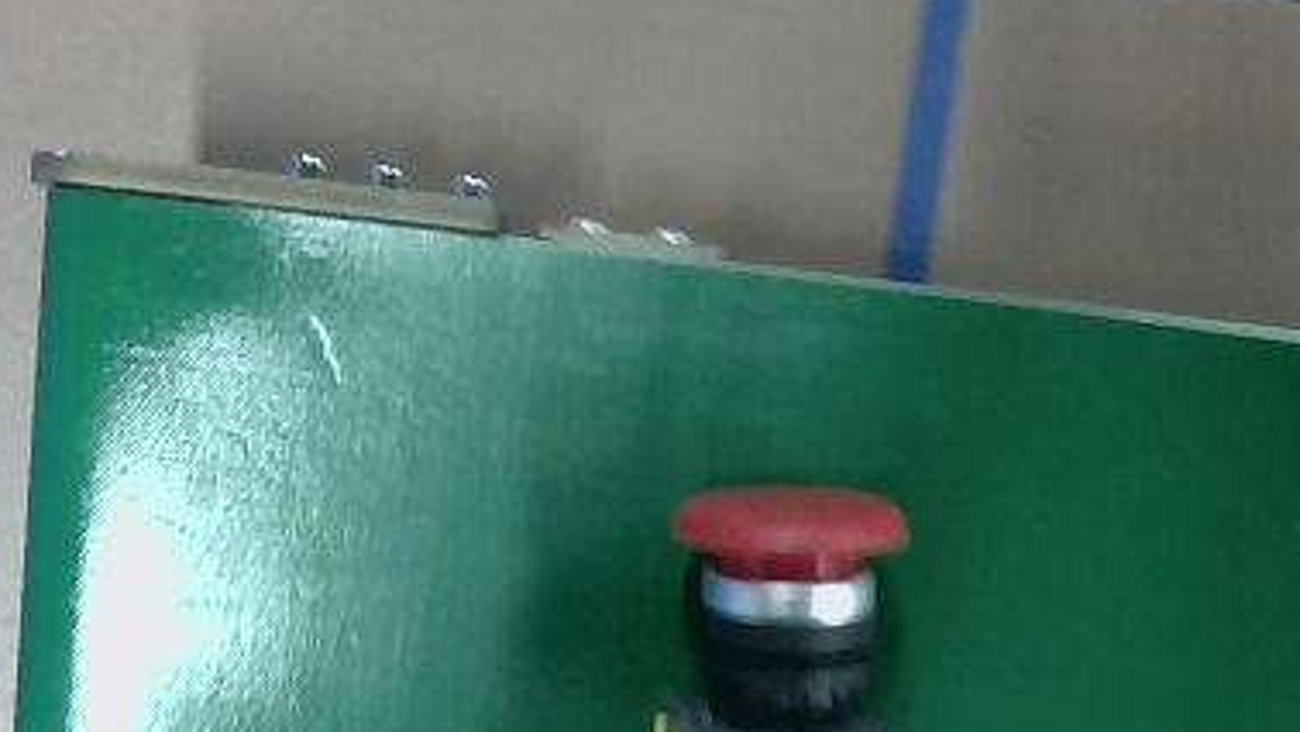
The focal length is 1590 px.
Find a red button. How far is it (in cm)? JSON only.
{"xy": [799, 534], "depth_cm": 27.9}
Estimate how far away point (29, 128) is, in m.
0.344
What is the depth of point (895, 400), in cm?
29.2
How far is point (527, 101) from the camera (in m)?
0.346
